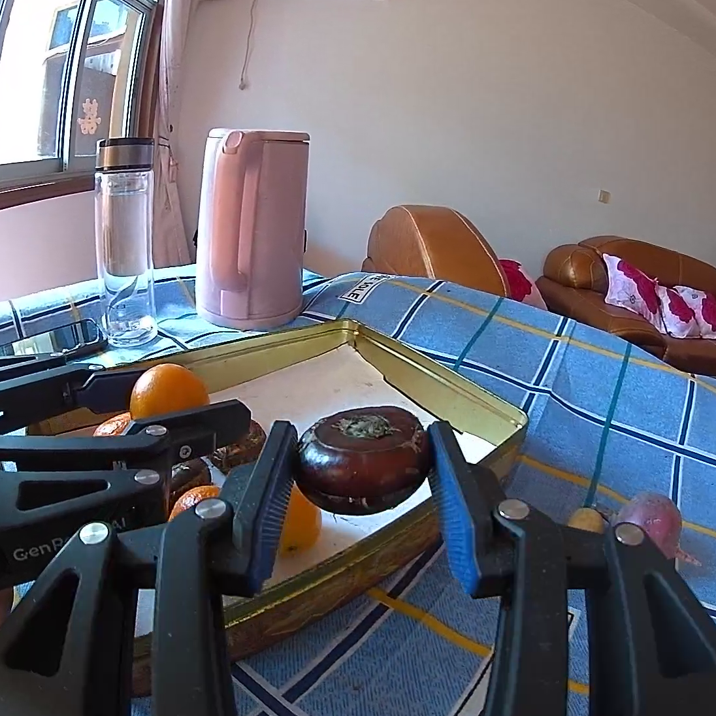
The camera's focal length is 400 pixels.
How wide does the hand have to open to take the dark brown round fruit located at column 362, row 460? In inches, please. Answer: It measures about 1.4 in.
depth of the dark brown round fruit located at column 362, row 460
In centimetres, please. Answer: Approximately 9.7 cm.
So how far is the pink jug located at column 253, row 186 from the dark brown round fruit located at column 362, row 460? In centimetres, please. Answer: Close to 35.0 cm.
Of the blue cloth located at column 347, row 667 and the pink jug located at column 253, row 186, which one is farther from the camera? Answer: The farther one is the pink jug.
